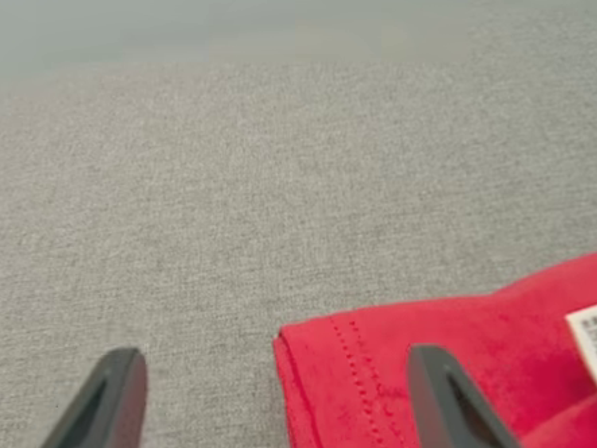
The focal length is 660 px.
> Tell me the distance from the camera to the spot at <190, 68>.
38.6 centimeters
> How far off is the spot at <364, 61> from whoever took this picture?
34.0 centimeters
> Compared to the spot at <41, 263>, how much farther from the lens is the spot at <24, 82>?
19.0 centimeters
> For my depth test, please say which of the spot at <33, 193> and the spot at <16, 428> is the farther object.
The spot at <33, 193>
